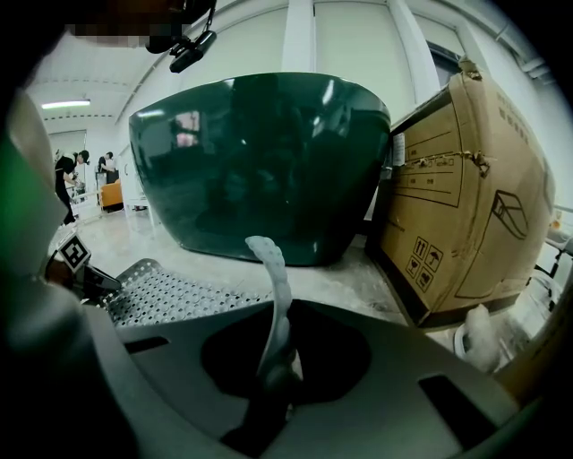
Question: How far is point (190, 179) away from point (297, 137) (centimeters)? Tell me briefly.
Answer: Roughly 29.2 cm in a straight line.

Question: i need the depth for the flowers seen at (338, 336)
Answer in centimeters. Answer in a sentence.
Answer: I can't tell, because I don't see any flowers.

